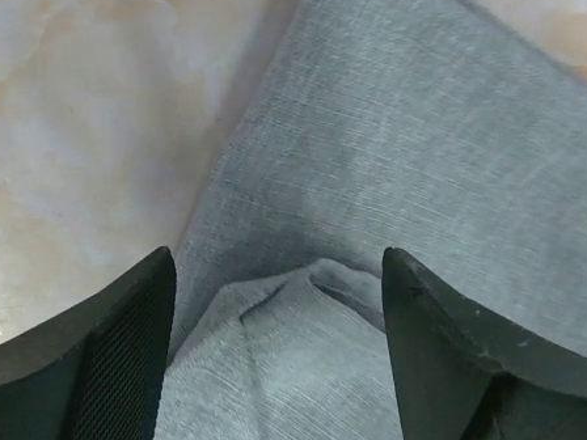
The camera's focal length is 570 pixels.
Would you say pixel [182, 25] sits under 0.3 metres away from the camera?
Yes

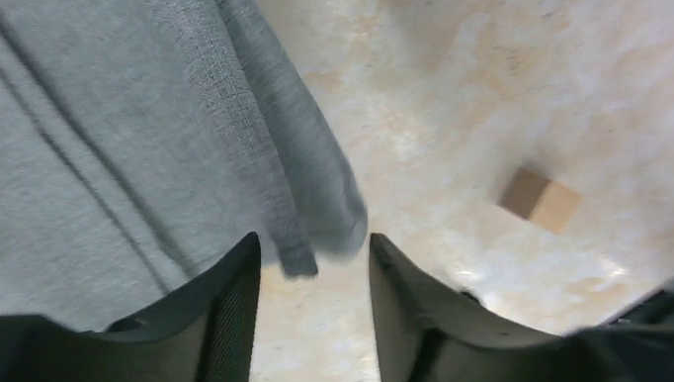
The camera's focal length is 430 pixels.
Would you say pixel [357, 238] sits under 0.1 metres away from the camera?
No

